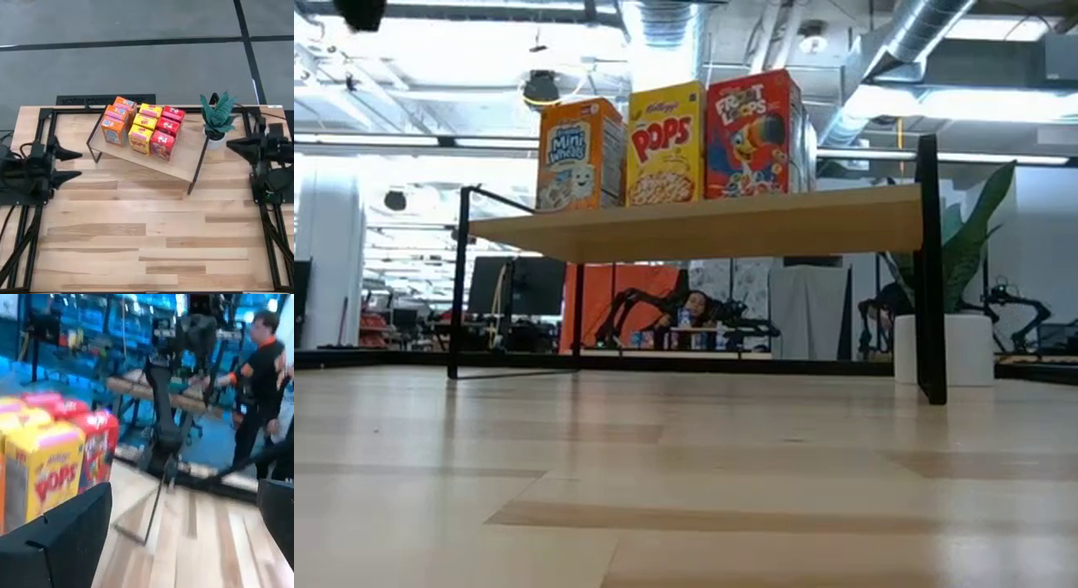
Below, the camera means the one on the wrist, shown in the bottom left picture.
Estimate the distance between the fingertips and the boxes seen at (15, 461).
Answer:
8.4 inches
